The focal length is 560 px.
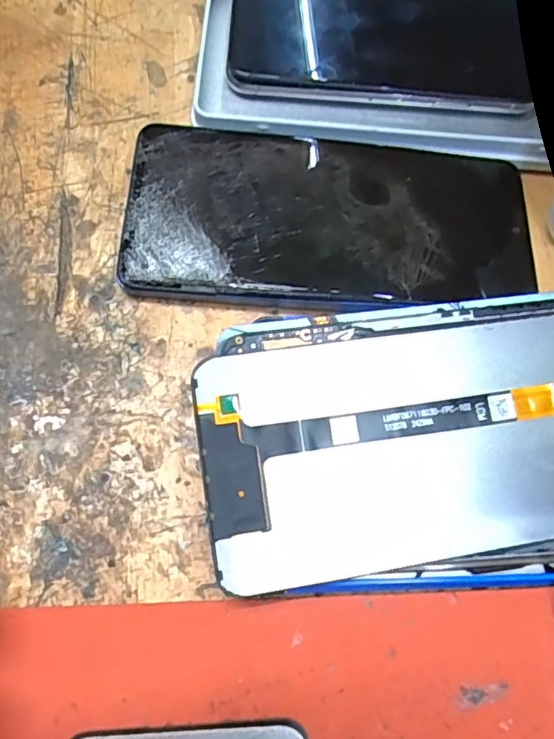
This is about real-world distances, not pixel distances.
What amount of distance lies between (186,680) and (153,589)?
29 mm

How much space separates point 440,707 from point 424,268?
14.9 centimetres

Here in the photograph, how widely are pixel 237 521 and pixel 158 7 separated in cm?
23.8

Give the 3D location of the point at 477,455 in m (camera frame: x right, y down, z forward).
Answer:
(0.065, 0.028, 0.182)

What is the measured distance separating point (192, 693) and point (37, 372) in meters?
0.121

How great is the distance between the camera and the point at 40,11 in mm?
256

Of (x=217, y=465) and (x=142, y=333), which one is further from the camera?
(x=142, y=333)

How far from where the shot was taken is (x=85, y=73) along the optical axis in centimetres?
24.8

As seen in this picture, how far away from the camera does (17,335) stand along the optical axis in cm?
21.0

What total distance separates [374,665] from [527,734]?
0.050m

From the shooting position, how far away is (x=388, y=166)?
0.228 meters

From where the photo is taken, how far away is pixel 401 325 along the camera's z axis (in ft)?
0.619

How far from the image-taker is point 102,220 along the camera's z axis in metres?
0.228

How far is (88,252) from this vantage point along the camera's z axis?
0.732ft

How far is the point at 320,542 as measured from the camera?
172 millimetres

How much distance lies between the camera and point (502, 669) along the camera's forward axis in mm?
179

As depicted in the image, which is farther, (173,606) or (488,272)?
(488,272)

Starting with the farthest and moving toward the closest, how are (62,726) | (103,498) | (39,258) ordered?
(39,258), (103,498), (62,726)

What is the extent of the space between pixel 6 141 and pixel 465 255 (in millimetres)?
194

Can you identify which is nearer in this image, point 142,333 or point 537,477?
point 537,477

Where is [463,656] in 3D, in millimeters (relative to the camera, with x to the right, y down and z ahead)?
(59, 92, 180)

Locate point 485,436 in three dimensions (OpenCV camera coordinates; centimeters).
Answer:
(6.7, 2.2, 18.3)

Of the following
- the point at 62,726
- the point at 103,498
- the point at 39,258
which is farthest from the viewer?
the point at 39,258
